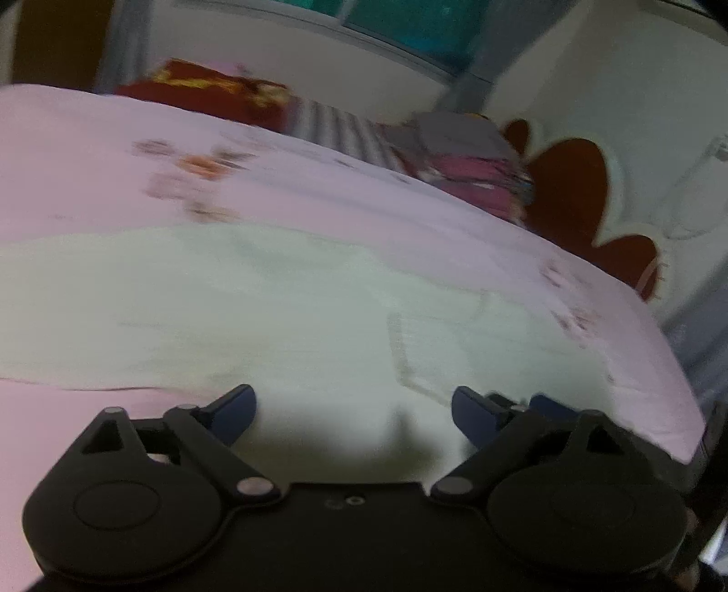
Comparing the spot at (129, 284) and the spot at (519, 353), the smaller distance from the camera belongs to the spot at (129, 284).
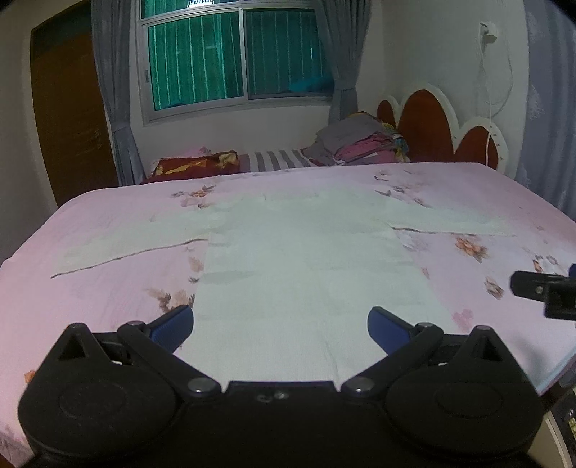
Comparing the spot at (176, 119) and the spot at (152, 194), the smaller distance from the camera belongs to the spot at (152, 194).
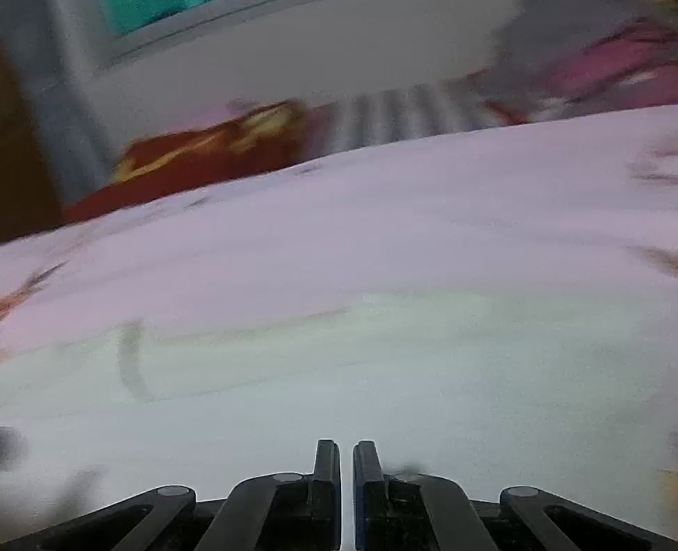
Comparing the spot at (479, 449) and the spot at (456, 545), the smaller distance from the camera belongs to the spot at (456, 545).
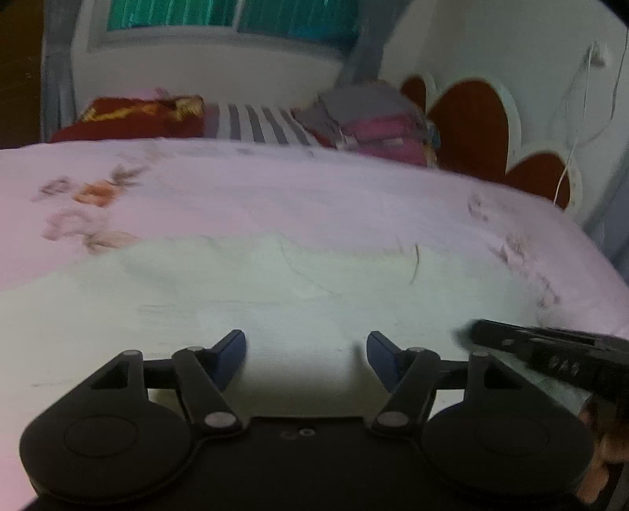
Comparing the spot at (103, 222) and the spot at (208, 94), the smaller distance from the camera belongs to the spot at (103, 222).
